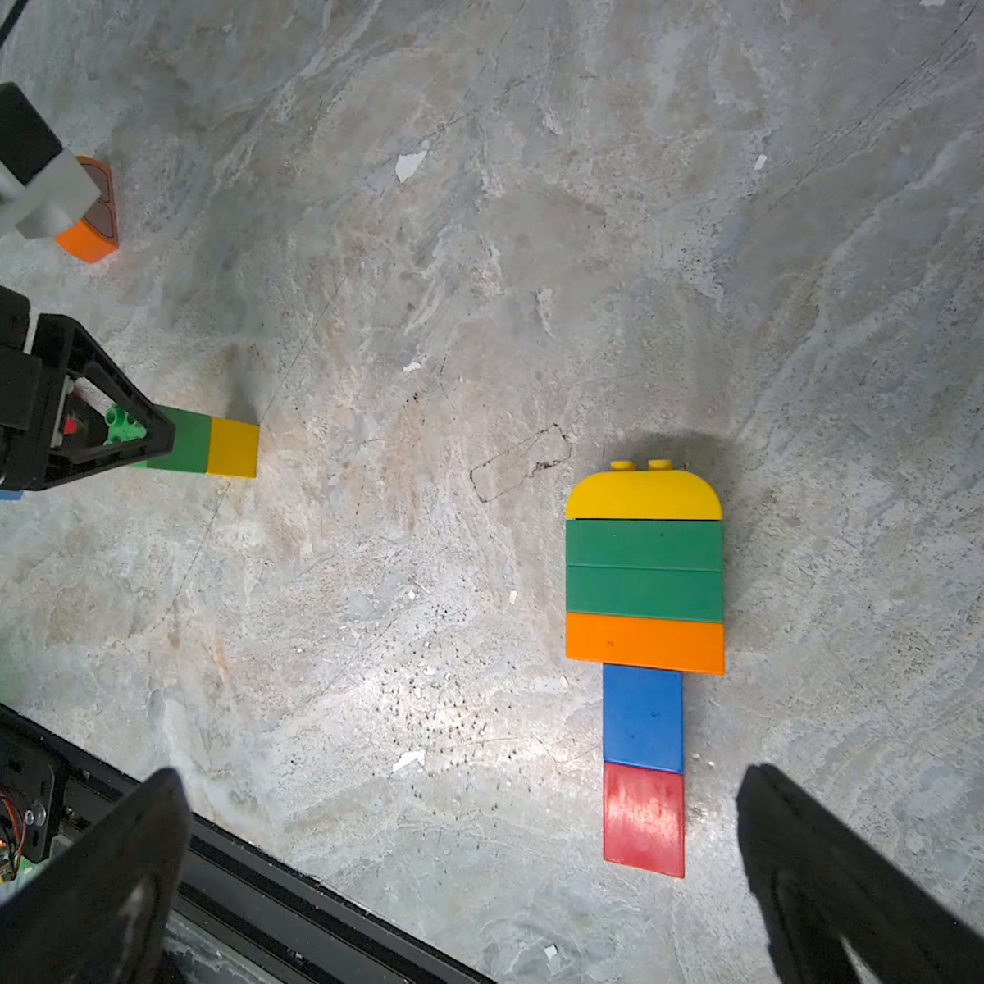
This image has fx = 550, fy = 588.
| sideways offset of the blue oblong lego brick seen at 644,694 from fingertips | 0.079 metres to the right |
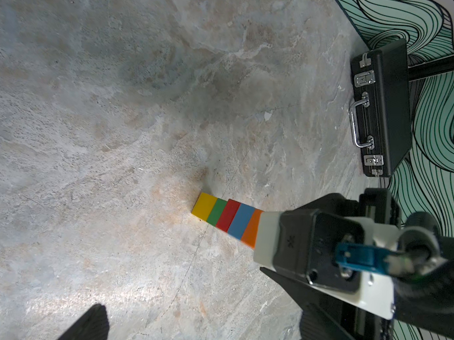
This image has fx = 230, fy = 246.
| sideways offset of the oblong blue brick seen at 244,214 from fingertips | 0.039 metres to the right |
